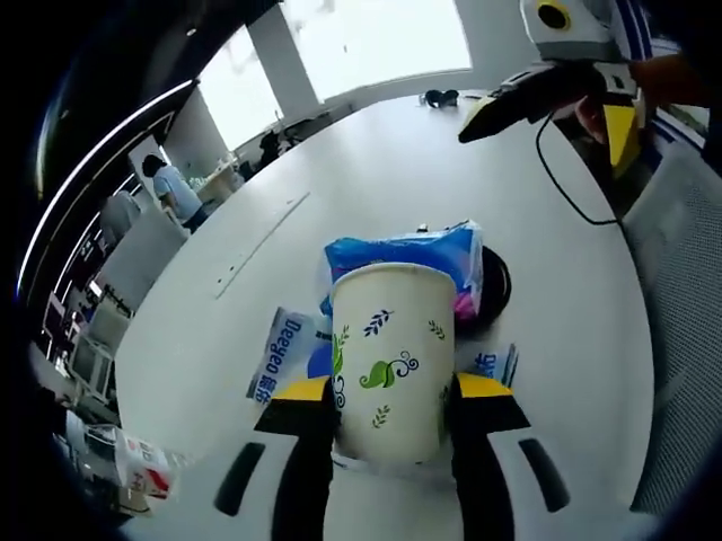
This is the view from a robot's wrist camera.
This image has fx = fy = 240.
I want to know how far the white table located at (384, 158) is from the camera. I need it in centimeters. 50.2
What's the depth to point (310, 374) (centimeters)? 18.8
What is the distance between the white table located at (384, 158) and point (423, 397), measured point to point (centimeters)? 52.8
Quick one: depth of point (291, 201) (centimeters)? 49.2
Between point (554, 382) and point (262, 136), which is at greater depth? point (262, 136)
